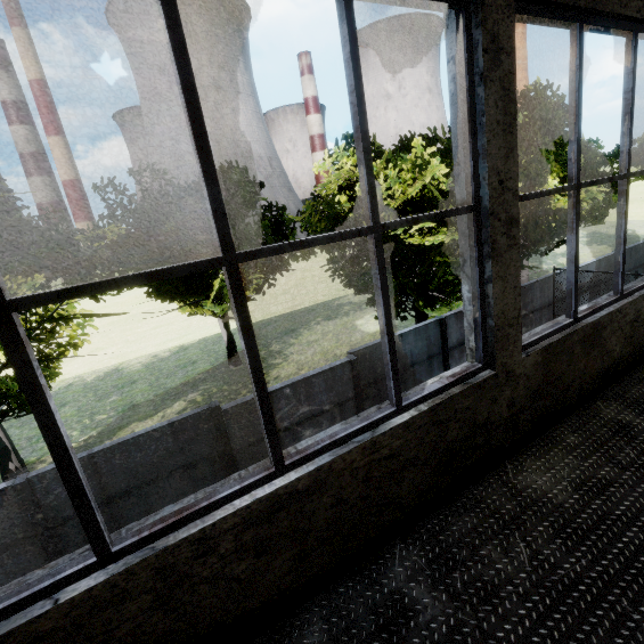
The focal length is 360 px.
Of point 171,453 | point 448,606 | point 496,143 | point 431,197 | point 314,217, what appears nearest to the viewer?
point 448,606

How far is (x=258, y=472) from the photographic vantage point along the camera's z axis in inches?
87.0

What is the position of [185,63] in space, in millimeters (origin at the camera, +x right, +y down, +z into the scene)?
(-599, -1138, 1594)

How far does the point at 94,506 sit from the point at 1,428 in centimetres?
1242

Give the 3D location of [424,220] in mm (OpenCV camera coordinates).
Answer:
(687, -678, 2386)

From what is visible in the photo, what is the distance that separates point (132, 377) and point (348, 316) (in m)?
12.7

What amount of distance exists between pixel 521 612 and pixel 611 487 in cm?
134

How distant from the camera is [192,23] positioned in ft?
191

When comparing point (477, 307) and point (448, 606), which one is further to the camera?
point (477, 307)

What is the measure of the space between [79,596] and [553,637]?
2.42 meters

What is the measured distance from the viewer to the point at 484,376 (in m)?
2.90

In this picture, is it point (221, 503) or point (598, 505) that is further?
point (598, 505)

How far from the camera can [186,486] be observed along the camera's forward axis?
6888 millimetres

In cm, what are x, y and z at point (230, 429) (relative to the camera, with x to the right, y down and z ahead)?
(-167, 196, 685)

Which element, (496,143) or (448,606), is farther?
(496,143)

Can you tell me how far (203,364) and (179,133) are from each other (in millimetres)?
57090

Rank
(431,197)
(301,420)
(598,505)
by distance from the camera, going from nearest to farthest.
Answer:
(598,505) → (301,420) → (431,197)

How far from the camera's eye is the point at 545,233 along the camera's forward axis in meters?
9.04

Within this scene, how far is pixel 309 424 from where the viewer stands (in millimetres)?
7702

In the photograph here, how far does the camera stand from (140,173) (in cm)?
1431

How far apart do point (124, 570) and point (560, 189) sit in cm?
398

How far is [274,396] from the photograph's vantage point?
712 centimetres

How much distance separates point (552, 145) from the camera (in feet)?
31.7
